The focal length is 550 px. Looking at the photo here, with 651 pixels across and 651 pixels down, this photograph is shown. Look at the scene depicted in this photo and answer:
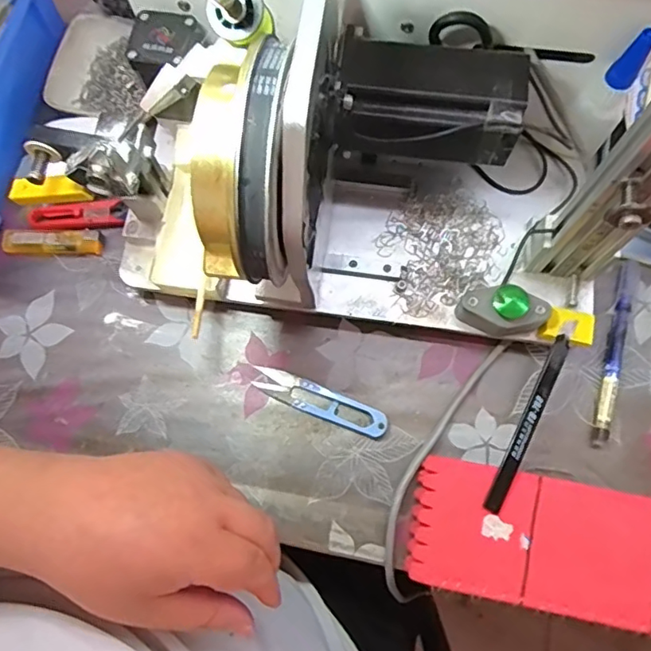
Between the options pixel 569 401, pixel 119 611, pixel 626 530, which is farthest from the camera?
pixel 569 401

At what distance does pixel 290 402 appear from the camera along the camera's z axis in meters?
0.403

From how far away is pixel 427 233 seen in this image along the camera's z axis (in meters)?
0.414

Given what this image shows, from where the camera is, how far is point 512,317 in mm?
366

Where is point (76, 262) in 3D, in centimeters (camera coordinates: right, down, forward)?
(-20.1, -5.1, 44.4)

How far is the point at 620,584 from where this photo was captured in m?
0.343

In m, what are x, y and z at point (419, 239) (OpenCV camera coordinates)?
(0.070, -0.065, 0.413)

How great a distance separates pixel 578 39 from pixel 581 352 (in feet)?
0.693

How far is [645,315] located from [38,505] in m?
0.415

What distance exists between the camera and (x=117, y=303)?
429 mm

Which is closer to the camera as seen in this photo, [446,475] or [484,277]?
[446,475]

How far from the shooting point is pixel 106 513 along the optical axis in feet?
0.827

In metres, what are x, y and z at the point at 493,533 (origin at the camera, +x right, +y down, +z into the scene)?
(0.108, 0.134, 0.352)

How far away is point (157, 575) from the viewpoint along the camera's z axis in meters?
0.247

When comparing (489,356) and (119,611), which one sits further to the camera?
(489,356)

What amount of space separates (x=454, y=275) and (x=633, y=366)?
0.482ft

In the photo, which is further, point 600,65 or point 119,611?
point 600,65

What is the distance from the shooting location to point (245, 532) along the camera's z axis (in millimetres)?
275

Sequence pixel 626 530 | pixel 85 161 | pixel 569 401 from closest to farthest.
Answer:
pixel 85 161 < pixel 626 530 < pixel 569 401

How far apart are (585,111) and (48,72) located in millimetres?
419

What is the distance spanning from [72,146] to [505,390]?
12.82 inches

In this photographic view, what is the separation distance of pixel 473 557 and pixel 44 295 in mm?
372

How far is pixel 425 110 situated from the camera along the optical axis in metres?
0.335
